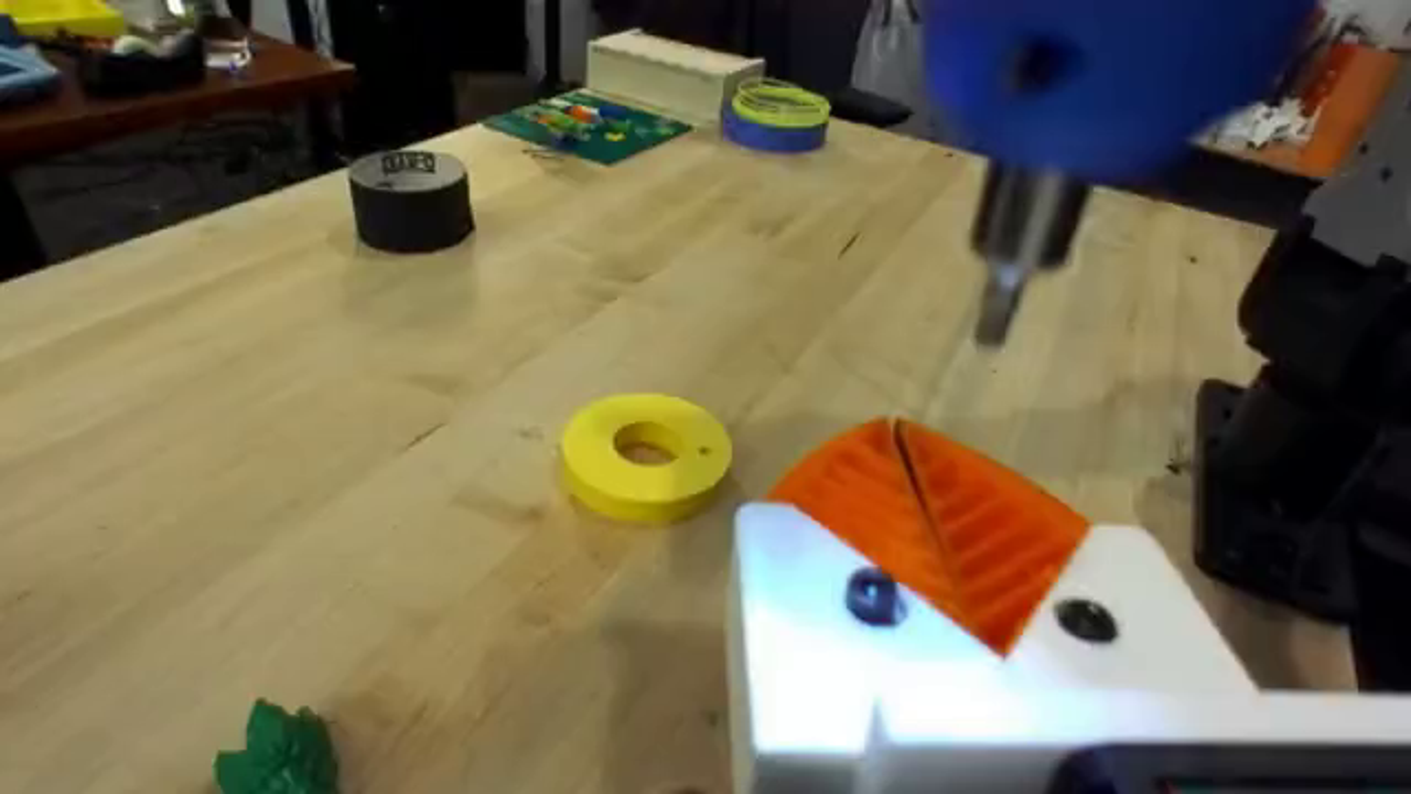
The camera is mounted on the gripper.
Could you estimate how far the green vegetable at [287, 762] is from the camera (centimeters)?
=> 26cm.
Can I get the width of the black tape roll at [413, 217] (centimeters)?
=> 8cm.
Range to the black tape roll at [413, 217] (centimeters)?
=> 58cm.
